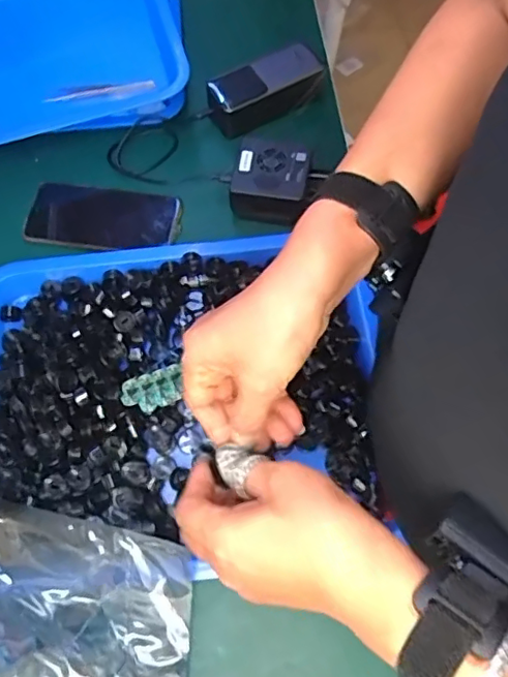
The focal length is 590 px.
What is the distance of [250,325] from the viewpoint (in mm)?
349

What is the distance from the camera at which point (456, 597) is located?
0.276 meters

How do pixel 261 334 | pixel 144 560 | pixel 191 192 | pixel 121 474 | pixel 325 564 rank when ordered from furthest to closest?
pixel 191 192, pixel 121 474, pixel 144 560, pixel 261 334, pixel 325 564

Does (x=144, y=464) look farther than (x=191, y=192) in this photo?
No

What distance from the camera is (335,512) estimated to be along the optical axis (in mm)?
313

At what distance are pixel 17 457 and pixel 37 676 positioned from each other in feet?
0.552

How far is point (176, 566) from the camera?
1.407 feet

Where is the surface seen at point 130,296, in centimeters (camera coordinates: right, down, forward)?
(-12.4, -4.3, 58.1)

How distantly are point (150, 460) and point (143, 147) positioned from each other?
359mm

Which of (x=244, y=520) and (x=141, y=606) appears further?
(x=141, y=606)

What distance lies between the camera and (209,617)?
502 millimetres

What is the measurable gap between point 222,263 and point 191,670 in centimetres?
35.1

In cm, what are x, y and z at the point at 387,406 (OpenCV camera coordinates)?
(8.3, 4.2, 39.0)

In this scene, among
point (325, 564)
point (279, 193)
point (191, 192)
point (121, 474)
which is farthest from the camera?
point (191, 192)

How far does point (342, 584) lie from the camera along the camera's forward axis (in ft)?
0.960

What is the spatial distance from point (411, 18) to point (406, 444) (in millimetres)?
1554

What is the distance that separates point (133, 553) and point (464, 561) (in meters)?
0.230

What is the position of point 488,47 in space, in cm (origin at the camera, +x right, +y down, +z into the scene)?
(12.9, -16.2, 32.9)

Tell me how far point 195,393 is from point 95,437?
174mm

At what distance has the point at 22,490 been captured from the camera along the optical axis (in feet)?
1.667

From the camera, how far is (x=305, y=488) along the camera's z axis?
0.324 meters

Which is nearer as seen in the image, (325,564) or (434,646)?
(434,646)

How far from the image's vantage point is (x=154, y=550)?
1.424ft
